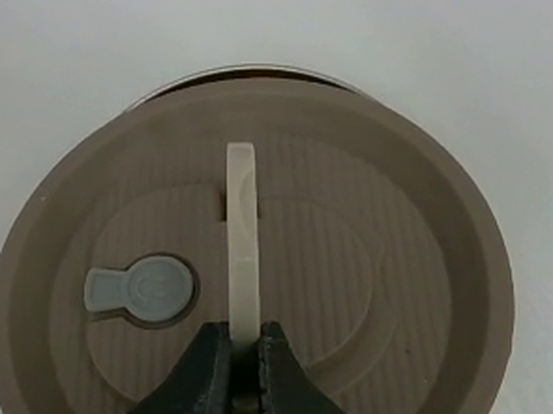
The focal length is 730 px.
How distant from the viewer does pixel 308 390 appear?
104 millimetres

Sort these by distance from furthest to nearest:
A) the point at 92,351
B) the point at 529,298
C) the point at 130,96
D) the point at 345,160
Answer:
the point at 130,96 > the point at 529,298 > the point at 345,160 > the point at 92,351

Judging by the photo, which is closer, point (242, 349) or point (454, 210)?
point (242, 349)

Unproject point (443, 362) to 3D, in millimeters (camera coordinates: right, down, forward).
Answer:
(34, 32, 152)

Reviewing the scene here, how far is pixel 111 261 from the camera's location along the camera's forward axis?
163 millimetres

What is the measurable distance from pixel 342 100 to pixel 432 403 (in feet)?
0.234

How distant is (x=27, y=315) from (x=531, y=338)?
0.154m

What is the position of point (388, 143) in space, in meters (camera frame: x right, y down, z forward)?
(0.026, -0.014, 0.172)

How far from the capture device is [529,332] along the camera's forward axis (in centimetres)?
23.0

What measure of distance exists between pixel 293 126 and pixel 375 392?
0.214ft

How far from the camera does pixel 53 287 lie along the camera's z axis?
0.162 metres

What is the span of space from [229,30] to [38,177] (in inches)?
3.40

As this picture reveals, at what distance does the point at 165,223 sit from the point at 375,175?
0.050 m

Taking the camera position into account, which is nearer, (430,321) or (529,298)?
(430,321)

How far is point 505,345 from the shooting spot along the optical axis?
0.149 m

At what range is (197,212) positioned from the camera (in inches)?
6.58

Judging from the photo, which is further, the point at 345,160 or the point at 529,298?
the point at 529,298

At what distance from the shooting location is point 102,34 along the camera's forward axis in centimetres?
27.2

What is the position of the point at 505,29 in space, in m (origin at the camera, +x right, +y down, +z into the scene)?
(0.079, -0.062, 0.262)

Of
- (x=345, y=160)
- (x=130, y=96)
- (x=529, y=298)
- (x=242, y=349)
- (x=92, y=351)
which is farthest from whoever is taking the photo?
(x=130, y=96)

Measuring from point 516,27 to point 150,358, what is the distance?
18.3 centimetres

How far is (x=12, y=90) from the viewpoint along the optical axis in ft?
0.876

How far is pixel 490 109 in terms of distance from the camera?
25.4 centimetres
